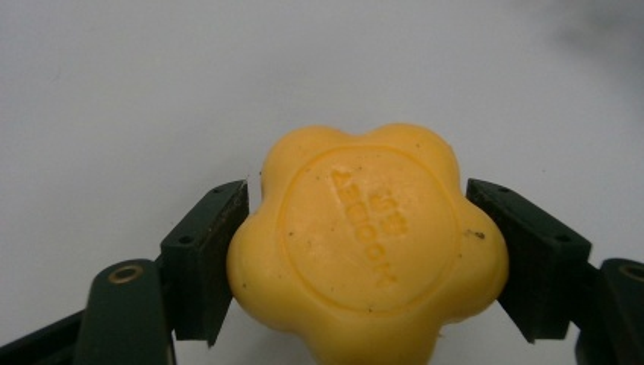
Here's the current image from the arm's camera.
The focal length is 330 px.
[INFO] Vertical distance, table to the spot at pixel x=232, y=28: 0 centimetres
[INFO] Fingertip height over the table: 3 centimetres
